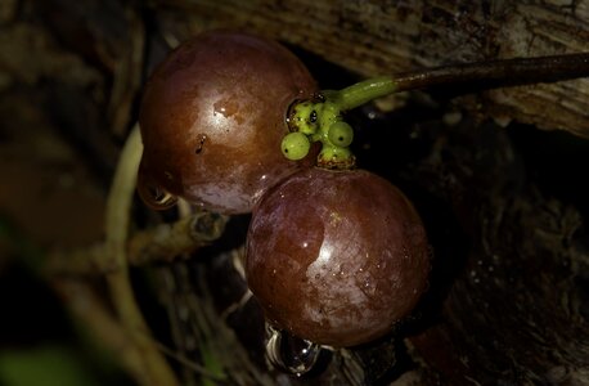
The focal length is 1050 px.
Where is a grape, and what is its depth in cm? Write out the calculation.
Position in the image: (336, 256)
Edge pixels: (248, 230), (426, 282)
Apparent size = √((426 - 248)² + (282 - 230)²) = 185 px
True size ≈ 1.8 cm
Depth = focal length × true size / apparent size = 1050 × 1.8 / 185 = 10.2 cm
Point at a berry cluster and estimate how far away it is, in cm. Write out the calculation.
Position in the image: (286, 185)
Edge pixels: (175, 52), (396, 322)
Apparent size = √((396 - 175)² + (322 - 52)²) = 349 px
True size ≈ 3.5 cm
Depth = focal length × true size / apparent size = 1050 × 3.5 / 349 = 10.5 cm
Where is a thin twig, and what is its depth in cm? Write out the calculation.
Position in the image: (142, 246)
Edge pixels: (45, 270), (224, 225)
Apparent size = √((224 - 45)² + (270 - 225)²) = 185 px
True size ≈ 2.4 cm
Depth = focal length × true size / apparent size = 1050 × 2.4 / 185 = 13.6 cm
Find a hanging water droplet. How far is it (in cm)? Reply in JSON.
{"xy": [291, 351], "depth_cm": 11.6}
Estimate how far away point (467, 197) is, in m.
0.131
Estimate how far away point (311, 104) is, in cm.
10.6
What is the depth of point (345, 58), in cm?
13.6
